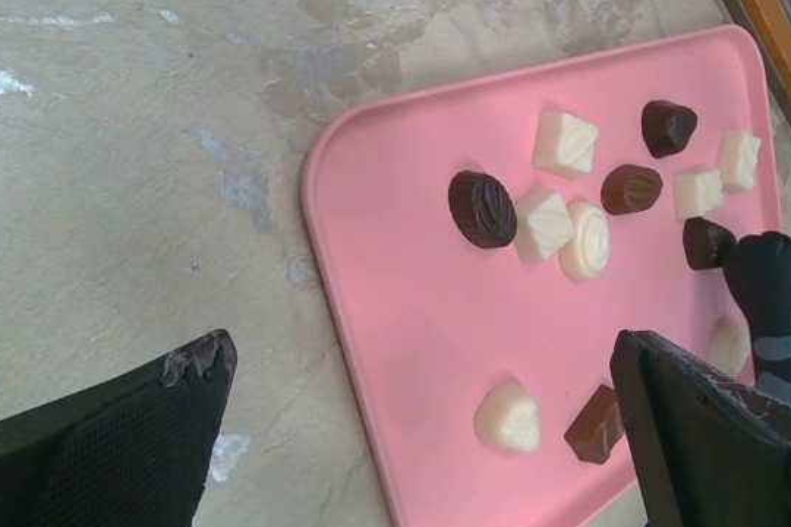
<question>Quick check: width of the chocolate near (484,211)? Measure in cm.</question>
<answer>about 2.7 cm</answer>
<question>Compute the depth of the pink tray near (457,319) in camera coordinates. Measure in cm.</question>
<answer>about 27.2 cm</answer>
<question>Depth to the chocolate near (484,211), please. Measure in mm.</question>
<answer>about 260 mm</answer>
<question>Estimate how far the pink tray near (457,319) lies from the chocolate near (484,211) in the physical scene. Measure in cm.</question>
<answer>about 4.9 cm</answer>
